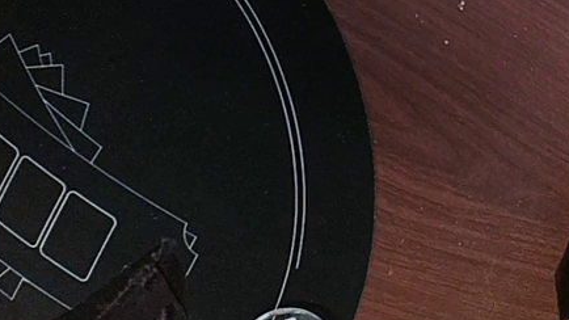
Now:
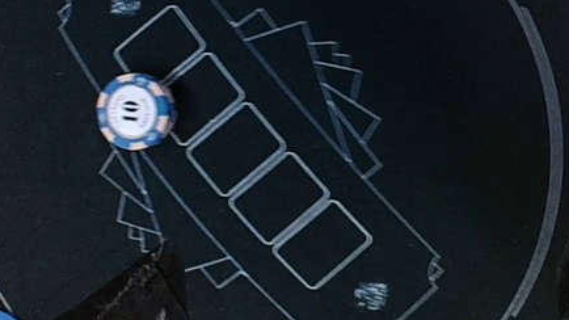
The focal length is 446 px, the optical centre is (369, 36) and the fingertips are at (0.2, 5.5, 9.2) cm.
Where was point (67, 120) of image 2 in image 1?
out of view
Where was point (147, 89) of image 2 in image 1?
out of view
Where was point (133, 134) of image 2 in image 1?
out of view
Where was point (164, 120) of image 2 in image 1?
out of view
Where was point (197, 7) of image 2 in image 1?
out of view
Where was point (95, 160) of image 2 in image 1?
out of view
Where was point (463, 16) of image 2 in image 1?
out of view
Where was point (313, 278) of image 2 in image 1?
[83, 271]
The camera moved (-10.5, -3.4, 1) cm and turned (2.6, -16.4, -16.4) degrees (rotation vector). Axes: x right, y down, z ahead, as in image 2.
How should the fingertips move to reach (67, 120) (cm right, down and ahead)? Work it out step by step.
In image 1: out of view, so can't triangulate
Depth by eye ≈ 21.2 cm
Right of the camera ≈ -17.3 cm
Down from the camera ≈ 4.8 cm
Offset = (right, down, depth) − fingertips = (-17.3, 4.8, 21.2) − (0.2, 5.5, 9.2) = (-17.5, -0.7, 12.0) cm
If I closed now, would that point be between the fingertips? no
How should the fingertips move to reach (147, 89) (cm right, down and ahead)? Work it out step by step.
In image 1: out of view, so can't triangulate
Depth by eye ≈ 21.0 cm
Right of the camera ≈ -11.5 cm
Down from the camera ≈ 2.8 cm
Offset = (right, down, depth) − fingertips = (-11.5, 2.8, 21.0) − (0.2, 5.5, 9.2) = (-11.7, -2.7, 11.8) cm
If I closed now, would that point be between the fingertips? no
